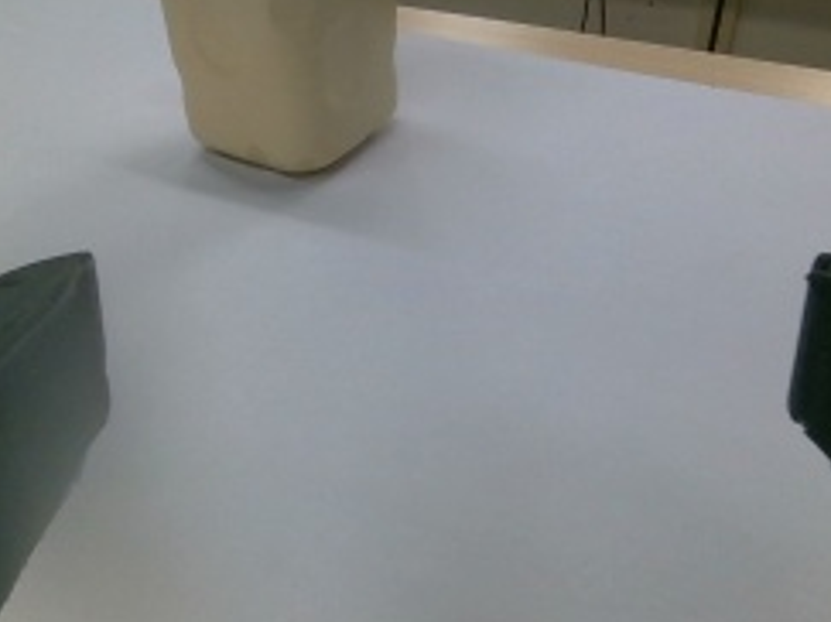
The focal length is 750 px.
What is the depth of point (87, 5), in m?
0.551
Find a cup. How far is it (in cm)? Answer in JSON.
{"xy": [288, 18], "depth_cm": 28.1}
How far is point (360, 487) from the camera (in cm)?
19.6
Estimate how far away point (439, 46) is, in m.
0.448
